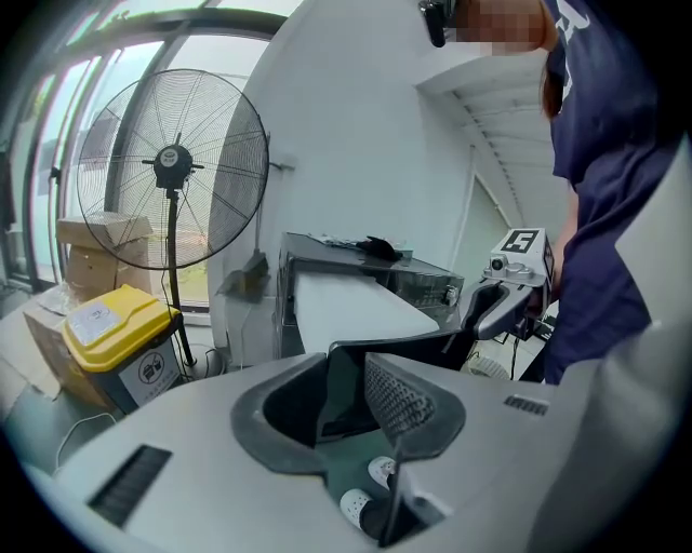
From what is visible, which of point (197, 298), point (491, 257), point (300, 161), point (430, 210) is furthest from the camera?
point (430, 210)

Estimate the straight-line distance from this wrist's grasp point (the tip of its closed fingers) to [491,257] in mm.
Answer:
250

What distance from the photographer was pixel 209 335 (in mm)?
978

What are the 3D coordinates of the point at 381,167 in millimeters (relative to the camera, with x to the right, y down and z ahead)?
(273, -793, 1093)

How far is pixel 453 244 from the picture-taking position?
1808 millimetres

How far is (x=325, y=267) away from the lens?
0.306m

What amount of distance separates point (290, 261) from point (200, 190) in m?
0.827

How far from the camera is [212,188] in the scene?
65.3 cm

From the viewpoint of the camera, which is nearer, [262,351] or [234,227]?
[234,227]

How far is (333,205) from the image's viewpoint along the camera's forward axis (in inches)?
40.43

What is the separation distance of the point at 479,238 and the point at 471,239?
29.6cm

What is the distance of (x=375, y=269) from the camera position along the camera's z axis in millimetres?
347

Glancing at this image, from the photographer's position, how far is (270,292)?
837 millimetres

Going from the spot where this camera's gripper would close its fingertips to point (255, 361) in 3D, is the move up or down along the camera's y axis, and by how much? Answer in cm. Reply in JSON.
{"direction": "down", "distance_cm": 49.7}

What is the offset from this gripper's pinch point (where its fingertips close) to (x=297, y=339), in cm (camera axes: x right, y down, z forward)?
(-10.8, 8.9, 21.9)

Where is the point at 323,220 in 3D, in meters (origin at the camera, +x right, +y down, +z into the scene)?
(-0.136, -0.339, 1.027)

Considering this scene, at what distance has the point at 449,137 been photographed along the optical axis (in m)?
1.317

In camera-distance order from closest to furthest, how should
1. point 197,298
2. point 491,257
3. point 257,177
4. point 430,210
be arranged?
point 491,257 → point 257,177 → point 197,298 → point 430,210

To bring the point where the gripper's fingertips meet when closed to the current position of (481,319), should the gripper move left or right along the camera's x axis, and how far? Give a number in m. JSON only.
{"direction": "right", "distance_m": 0.153}

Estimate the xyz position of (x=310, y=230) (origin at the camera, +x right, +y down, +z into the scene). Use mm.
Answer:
(-215, -270, 1007)

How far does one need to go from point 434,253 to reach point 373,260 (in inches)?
61.68

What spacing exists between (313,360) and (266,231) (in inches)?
37.18

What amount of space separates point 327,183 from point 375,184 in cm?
38.8

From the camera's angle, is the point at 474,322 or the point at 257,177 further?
the point at 257,177

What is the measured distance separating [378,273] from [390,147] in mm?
1250

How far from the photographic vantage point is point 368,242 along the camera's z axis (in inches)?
22.36

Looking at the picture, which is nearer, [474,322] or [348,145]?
[474,322]
